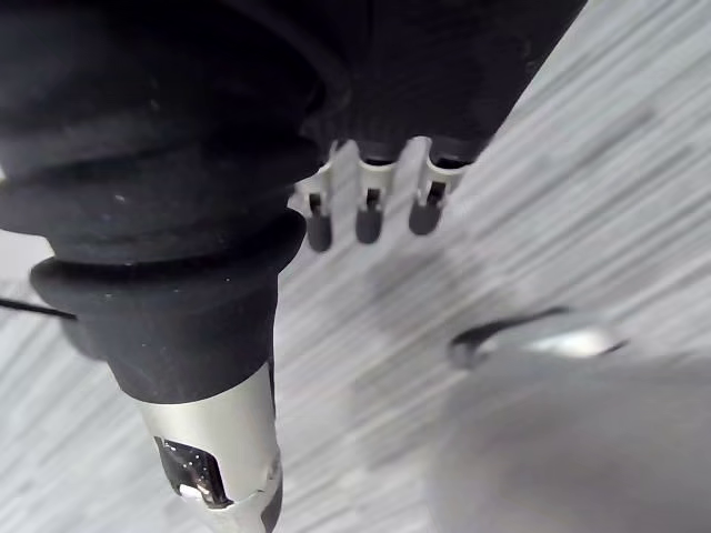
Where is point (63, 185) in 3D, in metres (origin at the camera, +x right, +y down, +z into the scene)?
(-0.052, -0.017, 0.060)

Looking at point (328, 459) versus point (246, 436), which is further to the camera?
point (328, 459)

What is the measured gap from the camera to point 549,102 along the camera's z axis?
0.494 m

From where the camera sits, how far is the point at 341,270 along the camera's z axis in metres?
0.592

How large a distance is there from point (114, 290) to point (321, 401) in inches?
22.77

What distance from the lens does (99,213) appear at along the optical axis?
6.3cm

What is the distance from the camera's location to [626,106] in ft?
1.519

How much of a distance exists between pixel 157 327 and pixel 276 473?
0.384 ft

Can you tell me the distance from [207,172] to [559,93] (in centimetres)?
59.4

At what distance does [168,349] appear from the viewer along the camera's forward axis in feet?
0.264

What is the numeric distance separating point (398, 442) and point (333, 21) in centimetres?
59.3

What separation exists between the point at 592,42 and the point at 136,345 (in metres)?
0.668

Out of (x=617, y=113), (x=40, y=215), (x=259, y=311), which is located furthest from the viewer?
(x=617, y=113)

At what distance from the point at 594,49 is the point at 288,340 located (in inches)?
26.08

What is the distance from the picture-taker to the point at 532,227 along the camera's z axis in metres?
0.497

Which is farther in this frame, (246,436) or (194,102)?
(246,436)

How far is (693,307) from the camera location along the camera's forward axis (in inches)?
17.11

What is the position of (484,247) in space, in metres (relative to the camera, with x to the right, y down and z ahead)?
(0.211, -0.047, 0.517)

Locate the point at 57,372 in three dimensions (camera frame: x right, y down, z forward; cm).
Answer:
(-76.8, 25.2, 87.4)

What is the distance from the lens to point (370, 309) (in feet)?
1.881

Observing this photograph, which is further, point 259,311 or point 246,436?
point 246,436

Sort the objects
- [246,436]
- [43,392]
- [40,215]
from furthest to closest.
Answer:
[43,392] > [246,436] > [40,215]

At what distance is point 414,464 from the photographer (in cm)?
54.5
